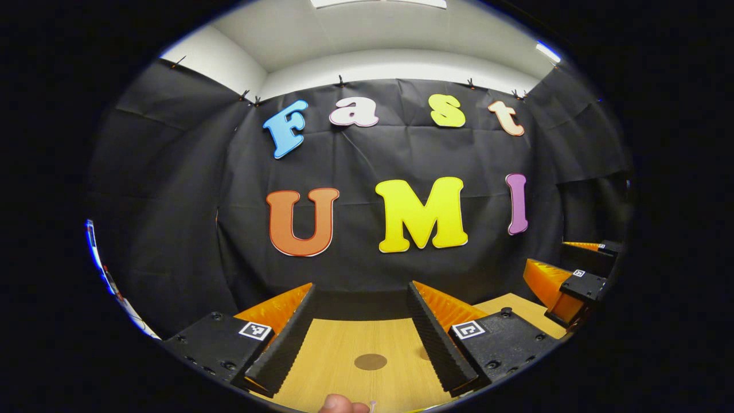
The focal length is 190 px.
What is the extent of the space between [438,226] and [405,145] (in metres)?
0.415

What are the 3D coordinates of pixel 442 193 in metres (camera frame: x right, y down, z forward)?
(0.308, -0.084, 0.703)

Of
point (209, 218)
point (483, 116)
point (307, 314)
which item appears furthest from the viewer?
point (483, 116)

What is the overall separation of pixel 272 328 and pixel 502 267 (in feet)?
3.079

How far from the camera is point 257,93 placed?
3.005 ft

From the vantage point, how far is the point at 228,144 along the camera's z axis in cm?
72.1

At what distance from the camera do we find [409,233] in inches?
27.52

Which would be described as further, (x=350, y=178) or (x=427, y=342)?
(x=350, y=178)

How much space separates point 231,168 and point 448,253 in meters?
1.100

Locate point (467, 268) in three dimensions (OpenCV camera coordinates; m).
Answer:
(0.431, 0.280, 0.666)

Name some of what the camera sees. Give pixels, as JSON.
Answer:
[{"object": "tabletop", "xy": [344, 350]}, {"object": "coaster", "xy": [370, 362]}]

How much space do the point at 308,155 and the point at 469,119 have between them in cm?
85.9

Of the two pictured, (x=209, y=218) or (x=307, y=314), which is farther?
(x=209, y=218)

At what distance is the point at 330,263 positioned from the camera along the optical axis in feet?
2.282

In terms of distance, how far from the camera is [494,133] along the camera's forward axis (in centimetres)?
70.7

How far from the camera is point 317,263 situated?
0.694 m

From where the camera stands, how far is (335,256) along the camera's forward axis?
703mm

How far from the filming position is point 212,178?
63.5cm
